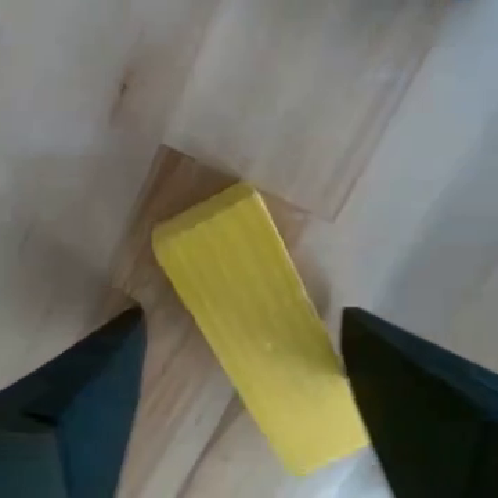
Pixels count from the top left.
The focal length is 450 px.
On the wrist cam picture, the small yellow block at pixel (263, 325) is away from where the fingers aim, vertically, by one centimetre up.
